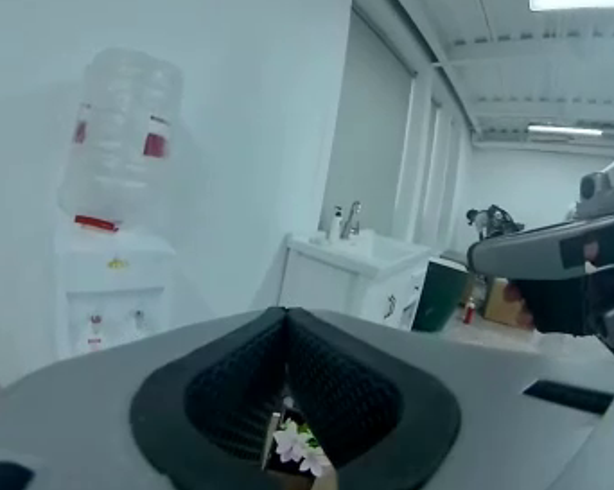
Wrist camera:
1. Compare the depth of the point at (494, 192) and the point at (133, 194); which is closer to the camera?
point at (133, 194)
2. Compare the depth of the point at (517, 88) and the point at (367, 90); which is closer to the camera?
point at (367, 90)
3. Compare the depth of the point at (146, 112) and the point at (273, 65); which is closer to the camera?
point at (146, 112)
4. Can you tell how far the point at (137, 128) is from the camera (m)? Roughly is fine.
0.52
